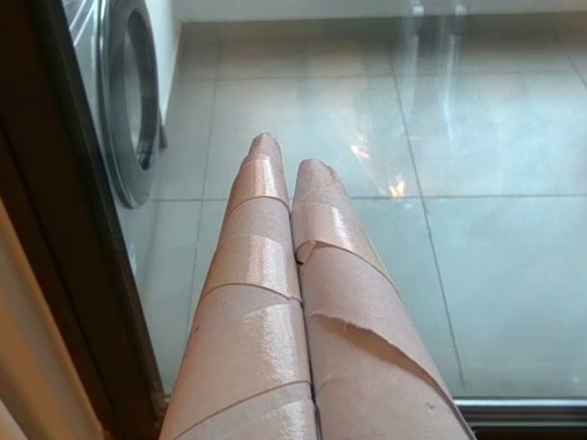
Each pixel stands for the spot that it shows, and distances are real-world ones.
Report the point-to-point distance between the point at (x=67, y=327) and the point at (x=85, y=291).
Answer:
approximately 9.2 cm
How far away does the point at (x=34, y=163) sit from the point where this was shot?
Answer:
approximately 67.0 cm
From the viewpoint of this shot, is the point at (x=99, y=353) under 200 cm away? (yes/no)
Answer:
yes
From the camera, how far is the point at (x=59, y=417)?
Answer:
approximately 93.3 cm
Please verify whether the lens is less than 100 cm from the point at (x=85, y=291). (yes/no)
Answer:
yes
whether the point at (x=519, y=392) is farther from the viewer than the point at (x=121, y=309)
(yes/no)
Answer:
yes
What distance is there between the point at (x=121, y=309) and the point at (x=99, y=353)?
Answer:
approximately 12.3 cm
